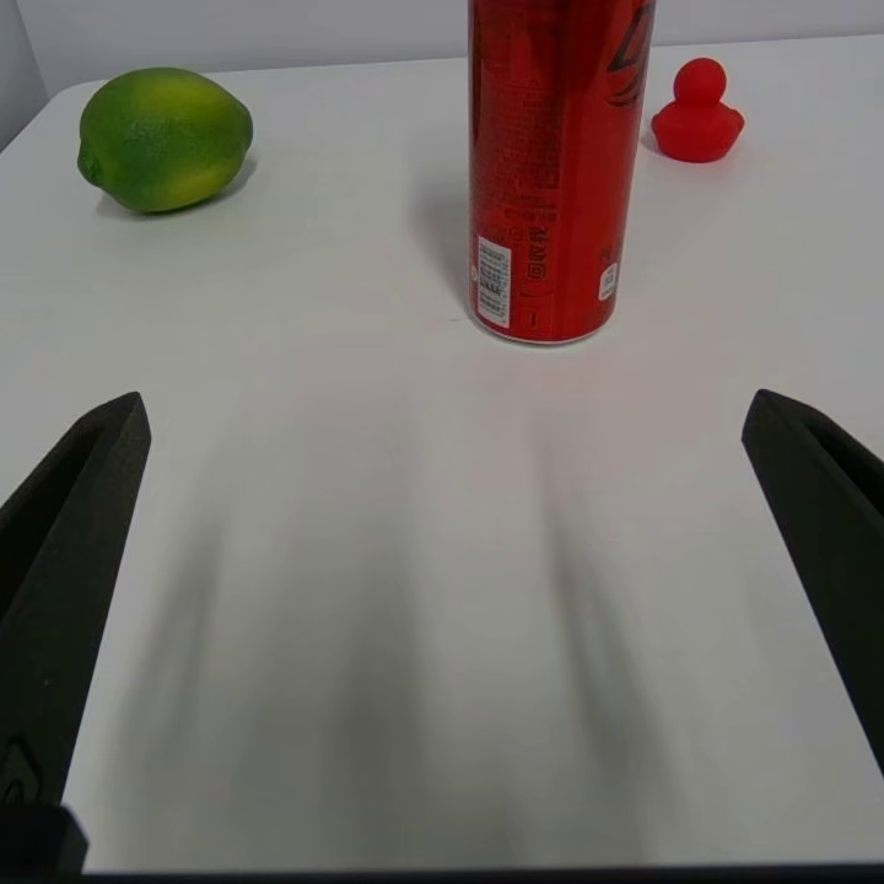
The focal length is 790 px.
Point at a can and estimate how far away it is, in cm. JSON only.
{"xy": [551, 173], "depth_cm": 25.7}
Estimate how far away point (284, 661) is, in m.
0.210
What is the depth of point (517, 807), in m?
0.178
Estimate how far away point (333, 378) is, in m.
0.299
